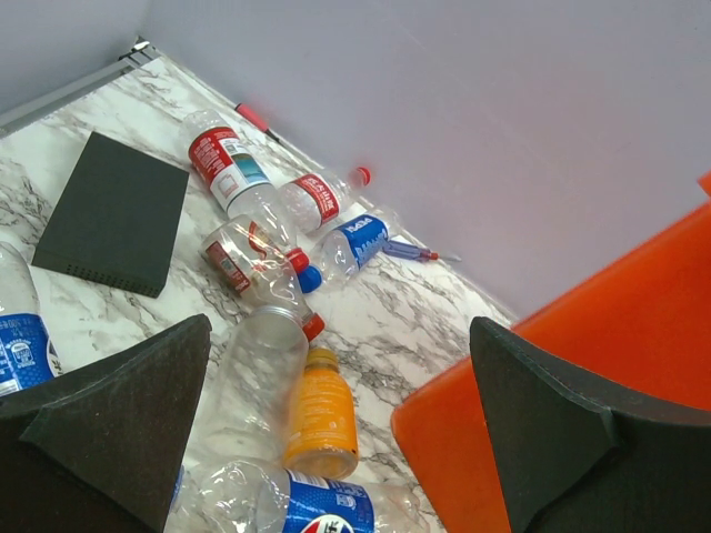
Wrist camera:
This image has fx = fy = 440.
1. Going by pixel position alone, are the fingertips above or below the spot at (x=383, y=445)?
The fingertips appear above the spot at (x=383, y=445) in the frame.
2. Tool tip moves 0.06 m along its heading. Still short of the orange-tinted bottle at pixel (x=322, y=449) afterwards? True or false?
False
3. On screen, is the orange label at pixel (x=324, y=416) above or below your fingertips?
The orange label at pixel (x=324, y=416) appears below the fingertips in the photo.
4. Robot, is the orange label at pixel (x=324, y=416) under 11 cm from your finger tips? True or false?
False
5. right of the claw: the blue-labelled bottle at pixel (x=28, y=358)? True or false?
False
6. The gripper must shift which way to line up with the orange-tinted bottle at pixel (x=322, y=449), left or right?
The orange-tinted bottle at pixel (x=322, y=449)? left.
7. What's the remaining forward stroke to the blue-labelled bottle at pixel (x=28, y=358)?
Approximately 4.5 cm.
